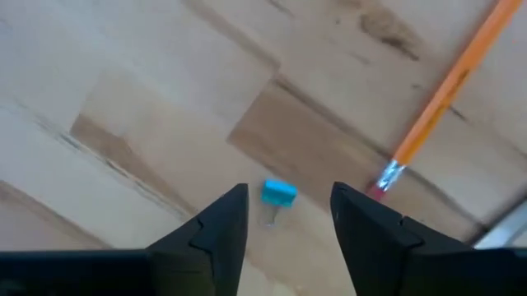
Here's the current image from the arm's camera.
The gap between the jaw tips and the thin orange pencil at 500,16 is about 11 centimeters.
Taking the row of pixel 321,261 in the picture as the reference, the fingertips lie above it.
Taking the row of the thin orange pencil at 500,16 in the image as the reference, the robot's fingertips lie below it.
